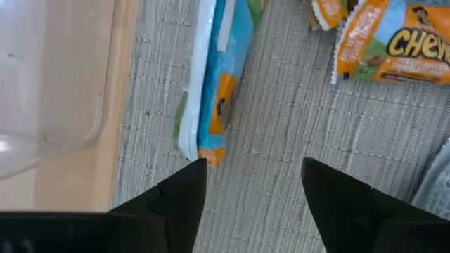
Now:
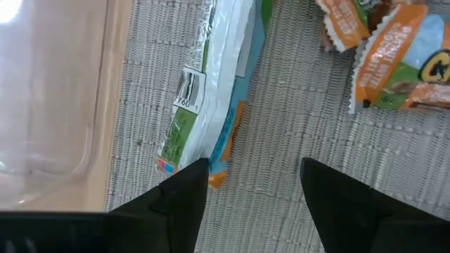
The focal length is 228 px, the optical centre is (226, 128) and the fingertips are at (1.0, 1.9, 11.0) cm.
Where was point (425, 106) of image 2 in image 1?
[392, 76]
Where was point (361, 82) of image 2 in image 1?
[342, 57]
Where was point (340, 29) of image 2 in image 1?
[325, 11]
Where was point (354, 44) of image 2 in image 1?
[336, 24]
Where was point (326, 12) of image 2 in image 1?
out of view
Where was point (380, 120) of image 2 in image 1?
[358, 91]
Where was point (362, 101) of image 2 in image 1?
[342, 74]
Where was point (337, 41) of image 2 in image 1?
[322, 22]
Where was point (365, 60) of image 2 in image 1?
[344, 37]
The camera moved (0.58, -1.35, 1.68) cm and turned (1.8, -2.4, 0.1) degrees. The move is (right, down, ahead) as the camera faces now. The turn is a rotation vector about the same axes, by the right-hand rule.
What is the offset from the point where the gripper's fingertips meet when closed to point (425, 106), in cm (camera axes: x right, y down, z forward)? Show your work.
Same point in image 1: (392, 76)
Lens distortion: small
Corrected for the turn = (392, 76) rotated by (-1.8, 2.4, -0.1) degrees = (406, 82)
Parallax in y = 82 - 106 = -24 px
Pixels from centre = 82 - 128 = -46 px
Depth = (focal length * move down - pixels from centre * move ahead) / parallax = (228 * (-1.35) - (-46) * 1.68) / (-24) = (-307.8 - (-77.28)) / (-24) = -230.52 / (-24) = 9.6 cm
Right of the camera = (x - centre x) * depth / focal length = (425 - 226) * 9.6 / 228 = 8.4 cm
Down from the camera = (y - centre y) * depth / focal length = (106 - 128) * 9.6 / 228 = -0.9 cm
Offset = (right, down, depth) - fingertips = (8.4, -0.9, 9.6) - (1.0, 1.9, 11.0) = (7.4, -2.8, -1.4) cm
Between the fingers? no
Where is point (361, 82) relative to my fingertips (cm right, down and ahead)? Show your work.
Same point in image 1: (342, 57)
Lens distortion: small
Corrected for the turn = (342, 57) rotated by (-1.8, 2.4, -0.1) degrees = (353, 63)
Parallax in y = 63 - 82 = -19 px
Pixels from centre = 63 - 128 = -65 px
Depth = (focal length * move down - pixels from centre * move ahead) / parallax = (228 * (-1.35) - (-65) * 1.68) / (-19) = (-307.8 - (-109.2)) / (-19) = -198.6 / (-19) = 10.5 cm
Right of the camera = (x - centre x) * depth / focal length = (361 - 226) * 10.5 / 228 = 6.2 cm
Down from the camera = (y - centre y) * depth / focal length = (82 - 128) * 10.5 / 228 = -2.1 cm
Offset = (right, down, depth) - fingertips = (6.2, -2.1, 10.5) - (1.0, 1.9, 11.0) = (5.2, -4.0, -0.5) cm
Between the fingers? no
